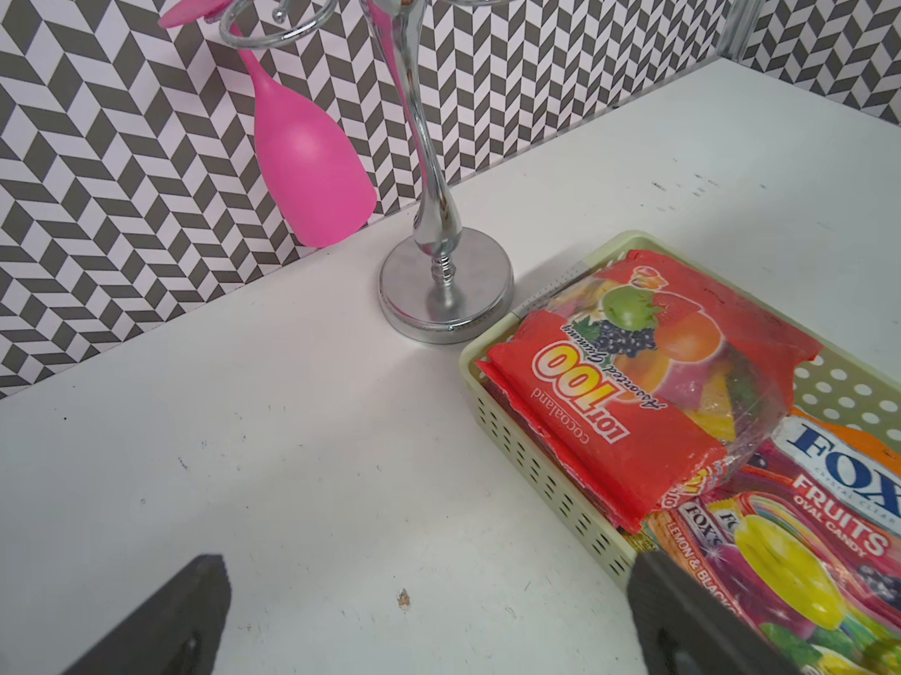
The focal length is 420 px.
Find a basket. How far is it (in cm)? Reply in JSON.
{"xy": [842, 391], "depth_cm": 29.6}
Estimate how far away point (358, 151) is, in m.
0.499
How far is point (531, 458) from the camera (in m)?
0.302
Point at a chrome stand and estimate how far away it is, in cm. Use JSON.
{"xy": [444, 274], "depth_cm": 44.4}
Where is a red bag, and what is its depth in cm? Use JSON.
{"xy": [643, 375], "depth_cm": 26.6}
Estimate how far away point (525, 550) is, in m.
0.318
